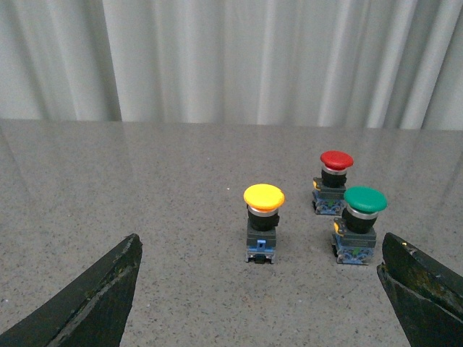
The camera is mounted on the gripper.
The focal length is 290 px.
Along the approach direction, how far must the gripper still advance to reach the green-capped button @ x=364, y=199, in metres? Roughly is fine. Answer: Close to 0.14 m.
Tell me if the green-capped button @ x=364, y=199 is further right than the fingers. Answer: Yep.
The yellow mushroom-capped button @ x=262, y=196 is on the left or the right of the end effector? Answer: For the yellow mushroom-capped button @ x=262, y=196, it's right.
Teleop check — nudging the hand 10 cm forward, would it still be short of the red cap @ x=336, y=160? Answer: Yep.
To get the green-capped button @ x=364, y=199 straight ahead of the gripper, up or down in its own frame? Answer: For pointing at the green-capped button @ x=364, y=199, the required vertical shift in the gripper's own frame is down.
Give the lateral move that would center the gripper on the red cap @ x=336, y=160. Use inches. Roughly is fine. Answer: It comes to 5 in to the right.
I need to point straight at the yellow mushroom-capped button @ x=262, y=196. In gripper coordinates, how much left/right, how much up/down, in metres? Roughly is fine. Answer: Go 0.02 m to the right and 0.08 m down.
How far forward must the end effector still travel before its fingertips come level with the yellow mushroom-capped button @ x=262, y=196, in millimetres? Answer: Roughly 151 mm ahead of the tips.
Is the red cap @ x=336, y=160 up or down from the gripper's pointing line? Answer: In the gripper's own frame, the vertical direction toward the red cap @ x=336, y=160 is down.
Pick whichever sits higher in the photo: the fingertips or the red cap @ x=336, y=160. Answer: The red cap @ x=336, y=160 is higher in the photo.
